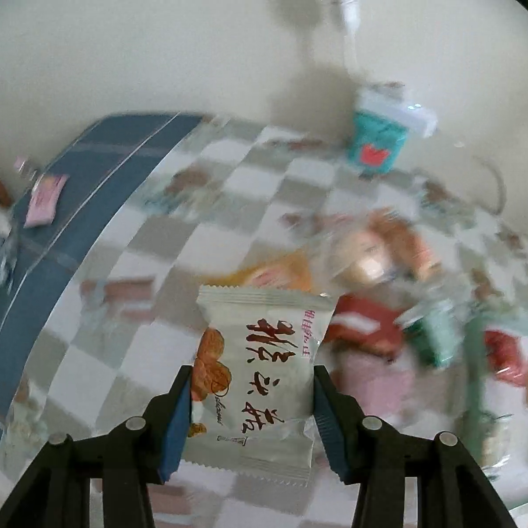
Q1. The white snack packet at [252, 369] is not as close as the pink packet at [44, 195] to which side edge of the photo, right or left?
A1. left

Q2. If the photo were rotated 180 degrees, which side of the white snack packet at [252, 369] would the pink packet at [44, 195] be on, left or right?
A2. right

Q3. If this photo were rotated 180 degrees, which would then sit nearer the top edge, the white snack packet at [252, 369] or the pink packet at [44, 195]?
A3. the white snack packet

